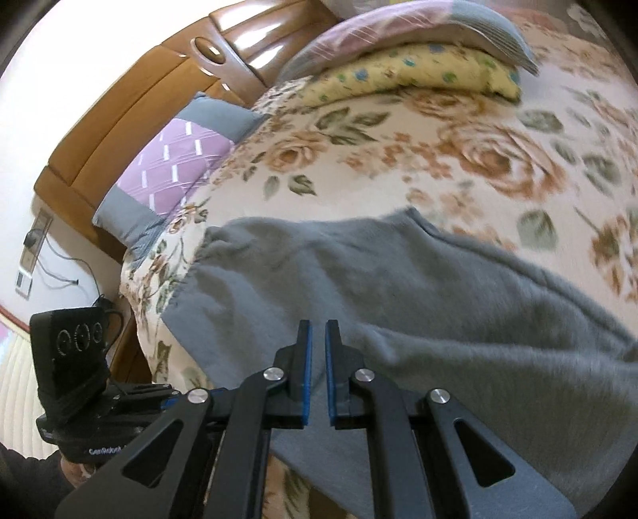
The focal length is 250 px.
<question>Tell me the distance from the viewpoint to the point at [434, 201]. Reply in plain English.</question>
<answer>Close to 23 centimetres.</answer>
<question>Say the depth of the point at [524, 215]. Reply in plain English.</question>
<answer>Maybe 17 centimetres.</answer>
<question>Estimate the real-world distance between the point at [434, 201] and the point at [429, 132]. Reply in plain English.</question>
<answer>14 centimetres</answer>
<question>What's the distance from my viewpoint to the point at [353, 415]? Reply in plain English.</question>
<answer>Roughly 7 centimetres from the viewpoint.</answer>
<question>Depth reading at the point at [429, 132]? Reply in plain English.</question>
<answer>29 centimetres from the camera.</answer>
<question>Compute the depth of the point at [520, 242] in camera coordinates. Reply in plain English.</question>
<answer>Roughly 16 centimetres.</answer>
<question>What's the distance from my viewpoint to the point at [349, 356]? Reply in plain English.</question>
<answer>Estimated at 9 centimetres.</answer>
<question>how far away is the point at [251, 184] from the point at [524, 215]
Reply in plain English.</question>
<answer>Best guess: 46 centimetres.</answer>
